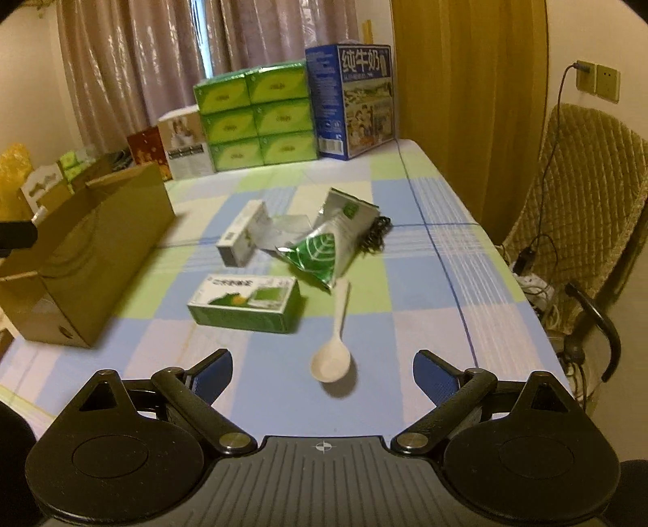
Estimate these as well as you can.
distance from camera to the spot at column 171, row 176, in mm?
It's 731 mm away.
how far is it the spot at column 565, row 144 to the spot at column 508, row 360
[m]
Around 0.705 m.
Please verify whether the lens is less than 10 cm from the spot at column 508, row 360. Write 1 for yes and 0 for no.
0
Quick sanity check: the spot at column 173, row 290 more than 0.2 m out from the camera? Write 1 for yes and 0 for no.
1
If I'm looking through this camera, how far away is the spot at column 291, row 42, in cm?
118.9 cm from the camera.
